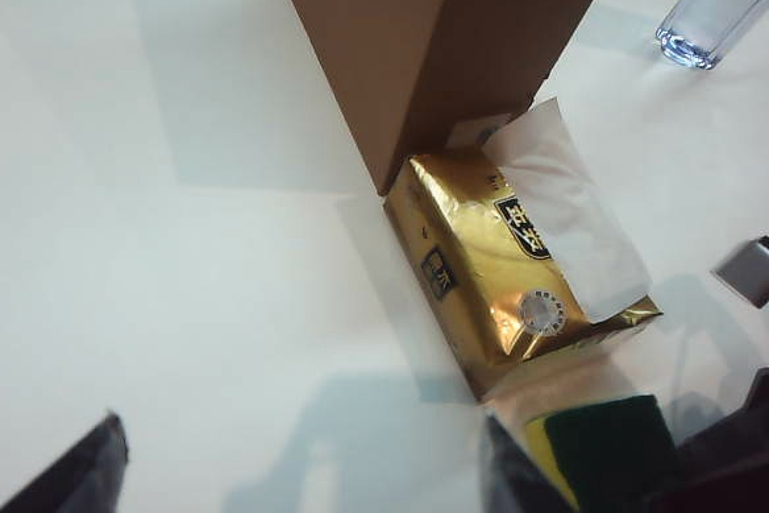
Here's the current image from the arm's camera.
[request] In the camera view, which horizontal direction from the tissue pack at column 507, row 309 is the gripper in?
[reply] left
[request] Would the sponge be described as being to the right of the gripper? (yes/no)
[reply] yes
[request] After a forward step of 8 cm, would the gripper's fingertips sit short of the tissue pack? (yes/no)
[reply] yes
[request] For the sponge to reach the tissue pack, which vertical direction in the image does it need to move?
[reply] up
